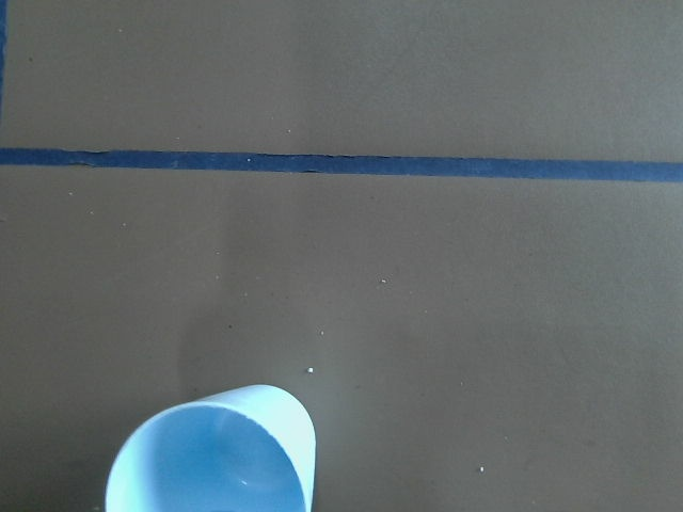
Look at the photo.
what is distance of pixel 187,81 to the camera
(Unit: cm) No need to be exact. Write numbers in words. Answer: twenty-eight centimetres
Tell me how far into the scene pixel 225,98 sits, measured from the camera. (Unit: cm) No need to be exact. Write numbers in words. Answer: twenty-seven centimetres
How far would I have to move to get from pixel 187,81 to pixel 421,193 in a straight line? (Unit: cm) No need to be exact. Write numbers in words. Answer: fourteen centimetres
